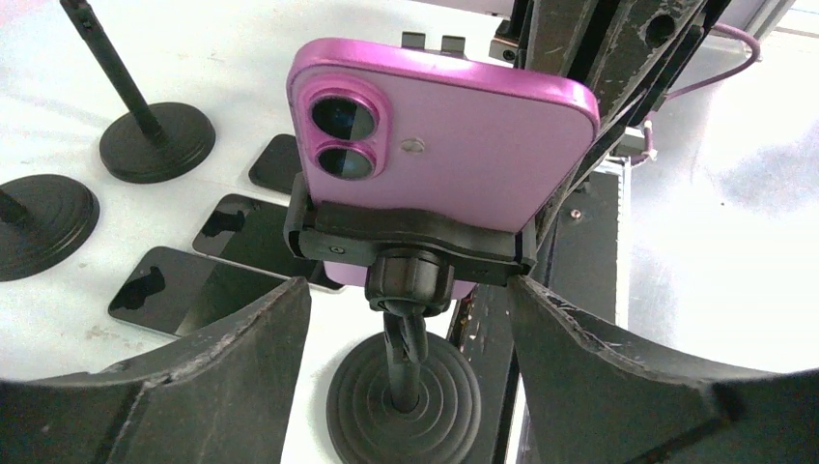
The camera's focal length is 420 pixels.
Q: how much further does the gripper need to advance to be level with the stand seen at (49, 207)
A rough figure will do.
A: 7 in ahead.
Q: From the wrist camera view, how far is the purple phone from the fingertips? A rough figure will do.
A: Something like 3 in.
Q: How far should the hand move laterally to line up with the stand seen at (49, 207)? A rough figure will do.
A: 13 in left to line up with the stand seen at (49, 207).
